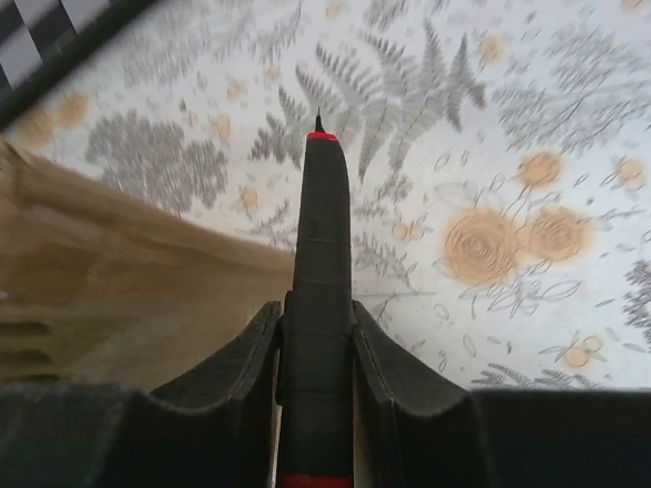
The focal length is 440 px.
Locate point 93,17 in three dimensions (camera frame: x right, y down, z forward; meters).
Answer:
(-0.177, -0.173, 0.331)

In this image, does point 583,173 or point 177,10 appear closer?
point 583,173

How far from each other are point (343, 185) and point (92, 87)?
11.67 inches

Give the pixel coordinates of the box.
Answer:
(97, 285)

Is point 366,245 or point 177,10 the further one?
point 177,10

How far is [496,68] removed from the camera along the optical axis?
0.872ft

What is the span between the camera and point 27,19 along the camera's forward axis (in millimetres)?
349

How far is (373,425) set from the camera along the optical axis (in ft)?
0.239

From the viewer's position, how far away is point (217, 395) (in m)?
0.073

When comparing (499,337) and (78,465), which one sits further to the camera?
(499,337)

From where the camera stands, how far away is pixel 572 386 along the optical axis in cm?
23.5

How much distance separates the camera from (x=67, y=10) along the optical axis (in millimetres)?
339

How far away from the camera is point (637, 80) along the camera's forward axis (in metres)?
0.244

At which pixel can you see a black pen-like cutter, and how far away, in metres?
[322,263], 0.130 metres

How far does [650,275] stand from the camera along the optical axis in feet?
0.759

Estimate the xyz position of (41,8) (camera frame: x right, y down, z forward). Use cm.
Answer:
(-22.7, -18.8, 34.6)

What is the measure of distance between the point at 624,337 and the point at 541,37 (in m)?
0.178

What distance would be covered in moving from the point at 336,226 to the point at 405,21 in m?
0.206

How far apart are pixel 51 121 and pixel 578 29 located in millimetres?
389
